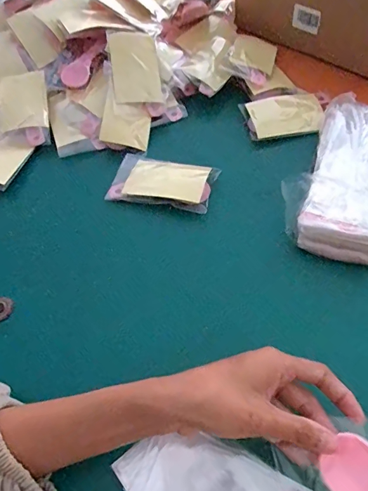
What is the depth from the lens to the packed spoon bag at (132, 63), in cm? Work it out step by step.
Opposite edges: (129, 31), (140, 102)
Physical span across the line of sight: about 9.1 cm
Span in pixels = sqrt((140 - 129)^2 + (102 - 31)^2) = 72 px
Focal length: about 390 px
Depth = focal length * physical span / span in pixels = 390 * 9.1 / 72 = 49.3 cm
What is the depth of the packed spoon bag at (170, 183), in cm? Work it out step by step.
Opposite edges: (114, 177), (210, 191)
Physical span across the line of sight: about 11.2 cm
Span in pixels = sqrt((210 - 114)^2 + (191 - 177)^2) = 97 px
Depth = focal length * physical span / span in pixels = 390 * 11.2 / 97 = 45.0 cm
